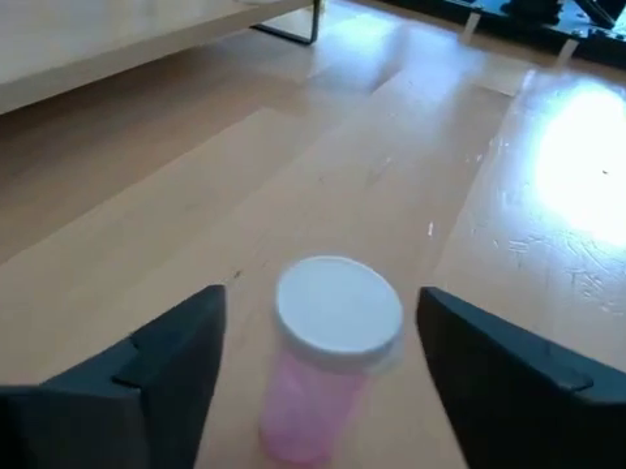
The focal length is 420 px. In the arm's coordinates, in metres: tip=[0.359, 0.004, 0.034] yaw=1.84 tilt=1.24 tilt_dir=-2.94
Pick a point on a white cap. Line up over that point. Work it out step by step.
White cap: at (334, 341)
Spot straight below the gripper: (321, 311)
Offset right in the picture ~ -0.003 m
Offset up in the picture ~ -0.023 m
Picture right, in the arm's axes = (cos(yaw), sin(yaw)) = (cos(1.84), sin(1.84)) = (-0.266, 0.964)
Picture up, in the arm's axes = (-sin(yaw), cos(yaw)) = (-0.964, -0.266)
Move = offset right * picture right + offset up * picture up = -0.003 * (-0.266, 0.964) + (-0.023) * (-0.964, -0.266) = (0.023, 0.003) m
Target = tip + move = (0.359, 0.004) + (0.023, 0.003) = (0.382, 0.007) m
Distance to move = sqrt(0.023**2 + 0.003**2) = 0.023 m
Lined up already (within 0.02 m)? 0.023 >= 0.02, so no
